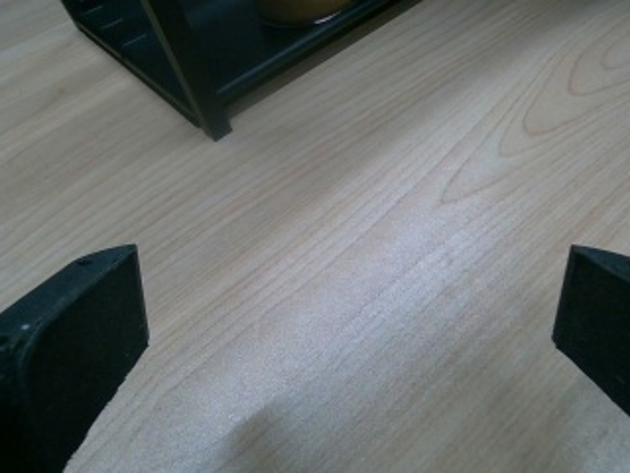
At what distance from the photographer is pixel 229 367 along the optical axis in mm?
111

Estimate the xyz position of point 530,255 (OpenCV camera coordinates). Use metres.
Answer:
(0.059, 0.005, 0.118)

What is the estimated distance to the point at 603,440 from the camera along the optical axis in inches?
3.47

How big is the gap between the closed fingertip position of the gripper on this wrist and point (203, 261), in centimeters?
4.8

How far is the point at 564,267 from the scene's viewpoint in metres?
0.114

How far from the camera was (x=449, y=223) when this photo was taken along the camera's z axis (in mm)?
129

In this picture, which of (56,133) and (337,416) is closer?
(337,416)

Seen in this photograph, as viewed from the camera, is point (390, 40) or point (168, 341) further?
point (390, 40)

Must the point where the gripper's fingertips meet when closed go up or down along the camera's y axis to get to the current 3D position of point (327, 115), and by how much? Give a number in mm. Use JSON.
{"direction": "up", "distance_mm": 57}

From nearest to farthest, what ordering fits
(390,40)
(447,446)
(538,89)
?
(447,446), (538,89), (390,40)

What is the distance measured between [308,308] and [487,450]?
0.054 meters

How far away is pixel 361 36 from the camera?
8.26 inches

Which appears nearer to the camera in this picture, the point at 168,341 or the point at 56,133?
the point at 168,341

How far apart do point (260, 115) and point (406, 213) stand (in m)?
0.083

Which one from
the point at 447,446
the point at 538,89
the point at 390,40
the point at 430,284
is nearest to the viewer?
the point at 447,446

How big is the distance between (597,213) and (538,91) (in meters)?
0.061

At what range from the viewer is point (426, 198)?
137 mm

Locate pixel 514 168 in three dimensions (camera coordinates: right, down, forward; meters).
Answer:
(0.064, -0.022, 0.139)

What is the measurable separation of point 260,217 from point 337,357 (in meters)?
0.057

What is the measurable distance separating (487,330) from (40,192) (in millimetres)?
177

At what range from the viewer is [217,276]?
13.1 cm

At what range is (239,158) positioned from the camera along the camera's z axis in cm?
16.6

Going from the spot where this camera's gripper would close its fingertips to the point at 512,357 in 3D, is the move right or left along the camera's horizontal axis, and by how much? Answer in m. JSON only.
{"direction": "right", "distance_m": 0.040}

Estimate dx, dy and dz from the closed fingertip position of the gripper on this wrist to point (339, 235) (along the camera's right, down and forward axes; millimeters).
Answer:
(1, -8, 20)

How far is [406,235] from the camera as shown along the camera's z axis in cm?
12.9

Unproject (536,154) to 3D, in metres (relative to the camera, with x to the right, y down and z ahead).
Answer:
(0.072, -0.027, 0.141)

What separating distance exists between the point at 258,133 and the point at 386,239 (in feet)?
0.251
